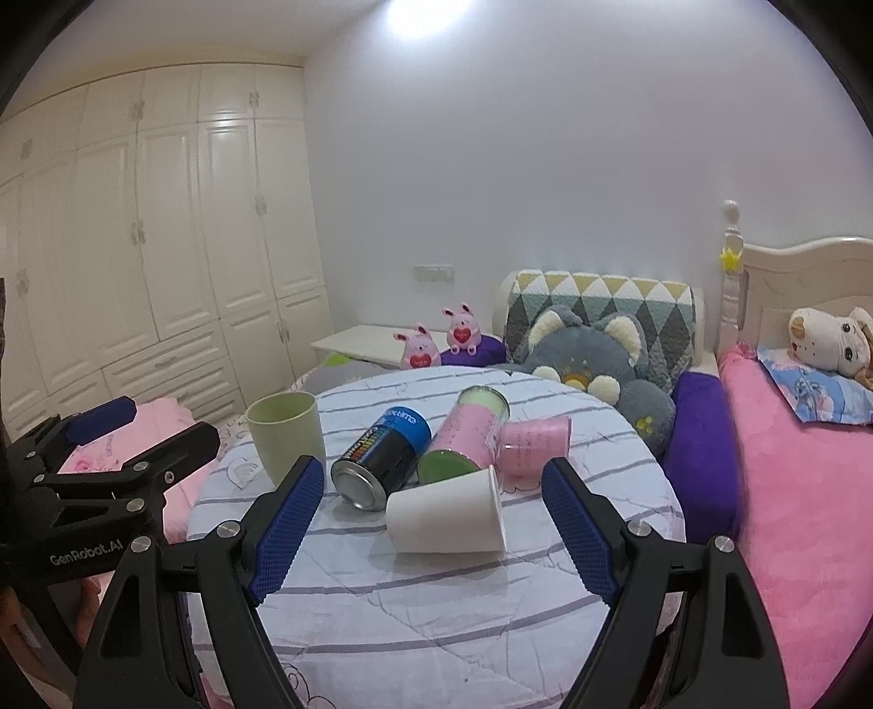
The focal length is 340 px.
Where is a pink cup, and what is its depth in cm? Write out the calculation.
Position in the image: (528, 444)
Edge pixels: (531, 478), (535, 419)
Size in the image = √((535 − 531)² + (478 − 419)²) = 59 px
True size ≈ 5.7 cm
Distance = focal length × true size / size in the image = 340 × 5.7 / 59 = 32.8 cm
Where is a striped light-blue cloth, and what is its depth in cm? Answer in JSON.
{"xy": [365, 626], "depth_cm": 18.6}
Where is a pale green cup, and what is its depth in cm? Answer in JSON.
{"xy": [298, 434], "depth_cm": 29.5}
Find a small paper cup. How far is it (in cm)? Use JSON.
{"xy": [456, 515], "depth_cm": 22.1}
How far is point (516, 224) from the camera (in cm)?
120.2
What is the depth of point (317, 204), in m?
1.884
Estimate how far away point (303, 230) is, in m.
1.913
